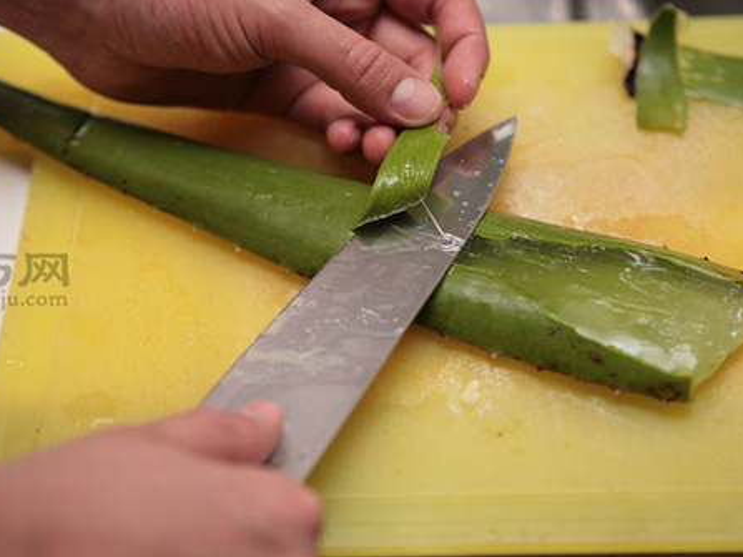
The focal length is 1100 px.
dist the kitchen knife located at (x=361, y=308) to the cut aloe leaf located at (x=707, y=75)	21.1 centimeters
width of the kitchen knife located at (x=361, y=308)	3.7 centimeters
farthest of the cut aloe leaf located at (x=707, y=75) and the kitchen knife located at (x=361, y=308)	The cut aloe leaf
